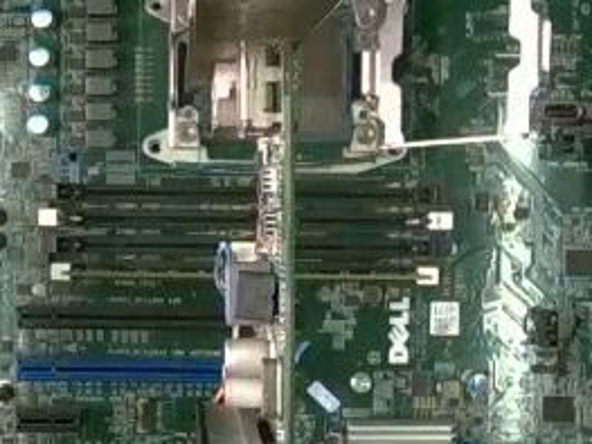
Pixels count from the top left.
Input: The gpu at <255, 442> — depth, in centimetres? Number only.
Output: 14.5
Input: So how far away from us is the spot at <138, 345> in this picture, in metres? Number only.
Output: 0.344
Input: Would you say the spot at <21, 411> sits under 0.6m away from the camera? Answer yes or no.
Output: Yes.
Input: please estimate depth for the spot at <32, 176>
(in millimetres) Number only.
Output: 342
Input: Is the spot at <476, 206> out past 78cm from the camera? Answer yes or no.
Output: No.
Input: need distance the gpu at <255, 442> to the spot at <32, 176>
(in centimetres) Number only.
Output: 22.7
